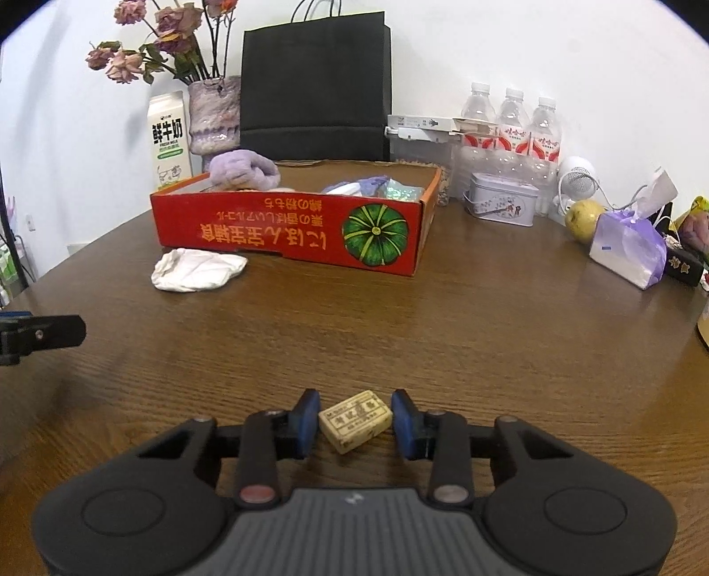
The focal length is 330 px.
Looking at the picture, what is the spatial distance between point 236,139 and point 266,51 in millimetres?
174

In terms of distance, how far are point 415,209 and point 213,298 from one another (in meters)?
0.18

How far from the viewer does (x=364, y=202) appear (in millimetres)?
264

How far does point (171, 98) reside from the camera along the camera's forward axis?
17.60 inches

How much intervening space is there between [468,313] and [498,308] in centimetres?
3.1

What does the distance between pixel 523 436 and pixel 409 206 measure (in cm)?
21.6

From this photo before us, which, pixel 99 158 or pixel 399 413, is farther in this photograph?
pixel 99 158

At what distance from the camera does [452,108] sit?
0.49 m

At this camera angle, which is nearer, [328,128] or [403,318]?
[403,318]

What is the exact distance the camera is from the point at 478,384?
0.19 meters

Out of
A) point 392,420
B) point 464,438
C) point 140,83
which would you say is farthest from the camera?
point 140,83

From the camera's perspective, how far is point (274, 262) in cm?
31.8

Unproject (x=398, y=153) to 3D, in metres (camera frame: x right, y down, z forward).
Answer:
(0.067, -0.264, 0.472)

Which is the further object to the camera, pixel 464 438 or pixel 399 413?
pixel 399 413

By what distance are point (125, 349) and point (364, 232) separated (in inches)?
8.66

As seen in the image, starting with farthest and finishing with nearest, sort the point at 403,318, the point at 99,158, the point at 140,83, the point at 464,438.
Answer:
the point at 99,158 → the point at 140,83 → the point at 403,318 → the point at 464,438

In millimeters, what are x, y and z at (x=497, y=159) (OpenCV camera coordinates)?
(242, -274, 476)

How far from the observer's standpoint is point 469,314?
24.8 centimetres

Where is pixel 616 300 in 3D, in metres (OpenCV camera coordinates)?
(0.283, -0.022, 0.275)

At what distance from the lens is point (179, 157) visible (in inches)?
19.66

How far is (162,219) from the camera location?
340 mm

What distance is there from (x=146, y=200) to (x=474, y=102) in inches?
32.71

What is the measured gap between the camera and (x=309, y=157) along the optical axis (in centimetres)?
48.7
